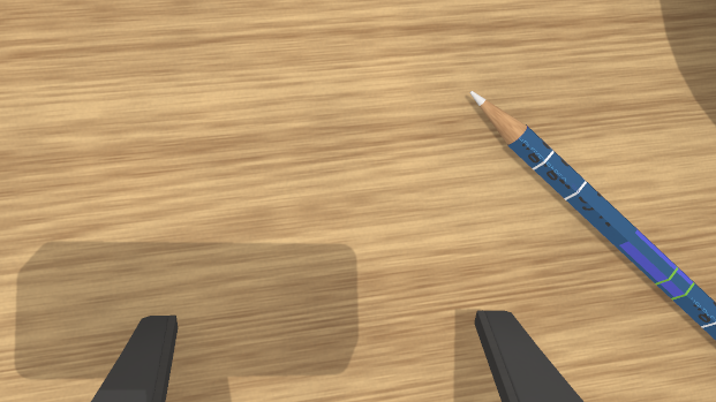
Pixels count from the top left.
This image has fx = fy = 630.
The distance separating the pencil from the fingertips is 8 centimetres.
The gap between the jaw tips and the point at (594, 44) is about 10 centimetres.
